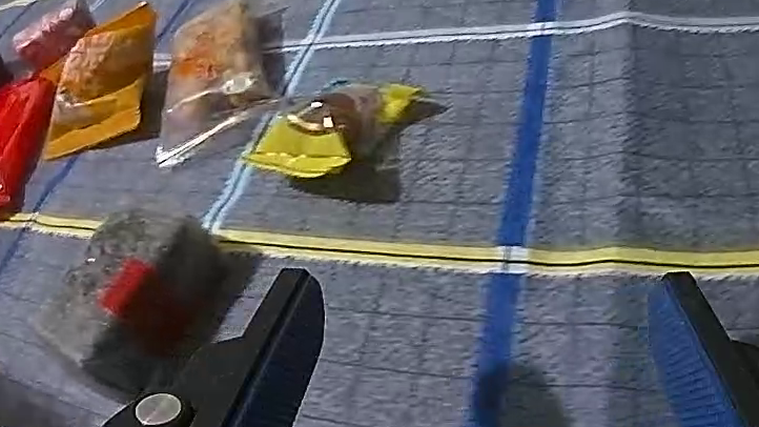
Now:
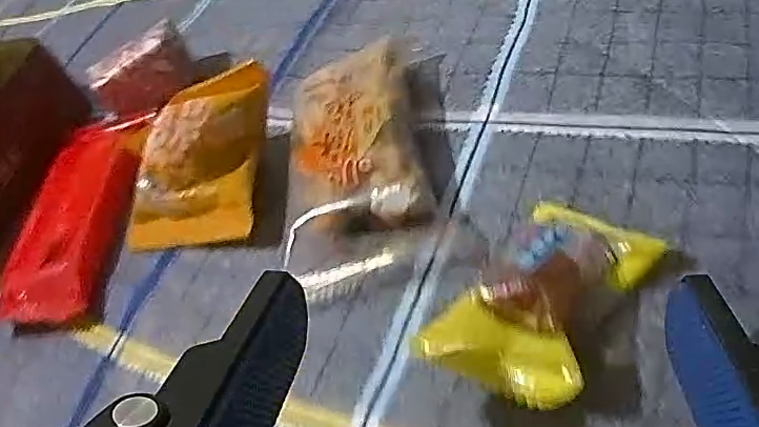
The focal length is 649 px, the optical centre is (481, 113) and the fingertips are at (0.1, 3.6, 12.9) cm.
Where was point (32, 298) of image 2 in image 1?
out of view
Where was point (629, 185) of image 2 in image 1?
[405, 69]
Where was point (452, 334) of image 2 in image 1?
[268, 150]
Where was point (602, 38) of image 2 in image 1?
out of view
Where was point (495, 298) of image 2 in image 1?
[297, 118]
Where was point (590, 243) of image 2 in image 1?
[368, 94]
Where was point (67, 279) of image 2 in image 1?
out of view
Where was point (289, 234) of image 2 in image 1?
[165, 120]
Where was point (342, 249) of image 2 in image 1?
[202, 125]
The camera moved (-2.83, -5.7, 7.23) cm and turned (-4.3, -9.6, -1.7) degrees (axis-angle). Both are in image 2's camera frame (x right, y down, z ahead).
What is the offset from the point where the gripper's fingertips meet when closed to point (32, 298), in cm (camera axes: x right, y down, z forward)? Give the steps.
Same point in image 1: out of view, so can't triangulate
Estimated depth ≈ 20.2 cm
Right of the camera ≈ -17.6 cm
Down from the camera ≈ 7.2 cm
Offset = (right, down, depth) - fingertips = (-17.6, 7.2, 20.2) - (0.1, 3.6, 12.9) = (-17.7, 3.6, 7.3) cm
Would the fingertips close on that exact spot? no
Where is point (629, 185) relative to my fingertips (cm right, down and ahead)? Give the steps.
Same point in image 1: (405, 69)
Lens distortion: small
With the camera's turn undone = (405, 69) rotated by (4.3, 9.6, 1.7) degrees = (516, 19)
Parallax in y = 19 - 185 = -166 px
Pixels from centre = 19 - 113 = -94 px
Depth = (focal length · move down - pixels from centre · move ahead) / parallax = (649 · (-5.7) - (-94) · 7.23) / (-166) = (-3699.3 - (-679.62)) / (-166) = -3019.68 / (-166) = 18.2 cm
Right of the camera = (x - centre x) · depth / focal length = (629 - 481) · 18.2 / 649 = 4.2 cm
Down from the camera = (y - centre y) · depth / focal length = (185 - 113) · 18.2 / 649 = 2.0 cm
Offset = (right, down, depth) - fingertips = (4.2, 2.0, 18.2) - (0.1, 3.6, 12.9) = (4.1, -1.6, 5.3) cm
Would the fingertips close on that exact spot? no
